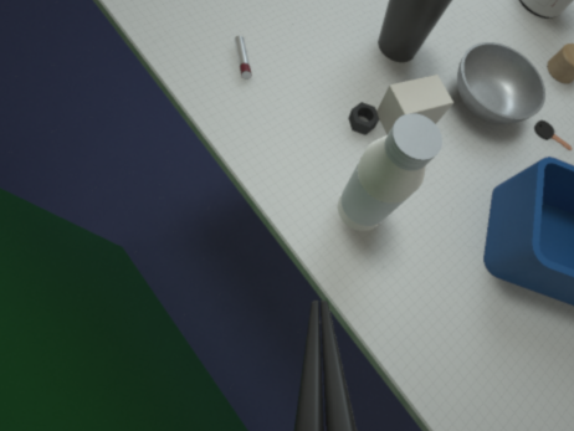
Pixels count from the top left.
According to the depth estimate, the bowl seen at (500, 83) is 32 centimeters from the camera.
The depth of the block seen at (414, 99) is 26 centimeters.
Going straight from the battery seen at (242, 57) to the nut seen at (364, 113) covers 13 centimeters.
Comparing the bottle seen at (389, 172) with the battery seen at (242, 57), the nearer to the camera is the bottle.
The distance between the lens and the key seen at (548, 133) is 30 centimeters.
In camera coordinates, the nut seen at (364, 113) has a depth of 29 centimeters.
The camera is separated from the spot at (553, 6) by 35 centimeters.
